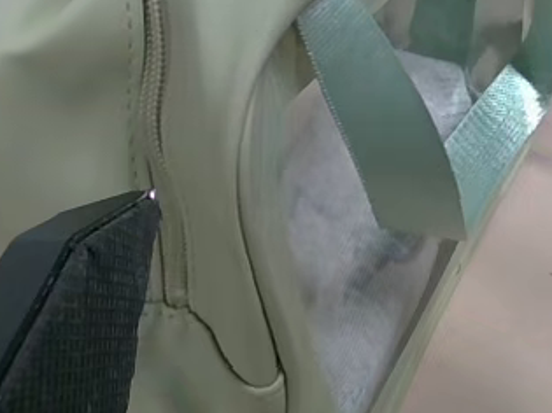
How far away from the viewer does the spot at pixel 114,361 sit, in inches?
3.3in
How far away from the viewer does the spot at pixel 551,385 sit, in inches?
9.2in
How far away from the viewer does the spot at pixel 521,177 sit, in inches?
12.8in
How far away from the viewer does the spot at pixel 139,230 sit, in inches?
3.8in
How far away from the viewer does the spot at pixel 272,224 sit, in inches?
6.0in
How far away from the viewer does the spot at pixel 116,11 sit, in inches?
5.8in
